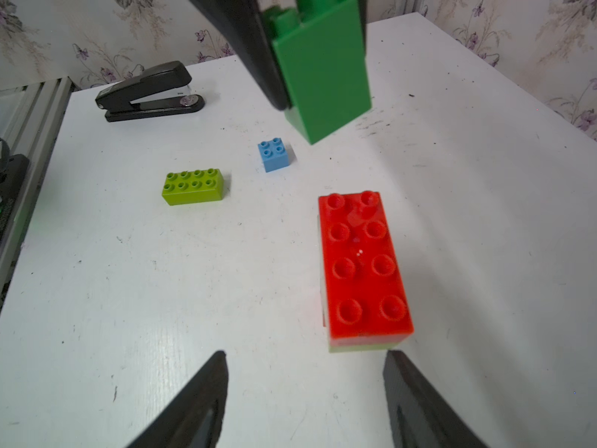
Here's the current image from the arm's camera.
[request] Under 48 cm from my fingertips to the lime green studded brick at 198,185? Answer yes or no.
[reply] Yes.
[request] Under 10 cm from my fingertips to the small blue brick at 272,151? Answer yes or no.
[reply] No.
